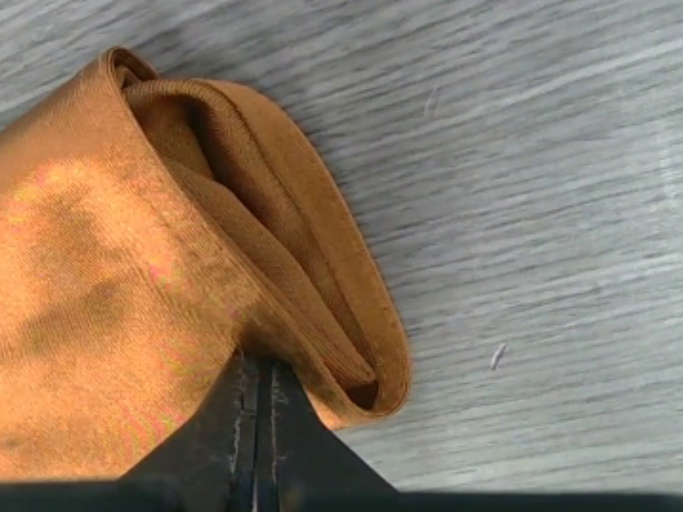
Query: What is the distance between the camera and the spot at (x=200, y=179)? No need to be exact.
Result: 0.13 m
Query: I want to know how far the spot at (x=632, y=322) is from the camera. No need to be exact.
Result: 0.14 m
Query: What distance is the spot at (x=659, y=155) from the camera at? No need to be exact.
Result: 0.13 m
Query: From the spot at (x=286, y=398), how far is the spot at (x=177, y=118)? No need to be exact.
Result: 0.05 m
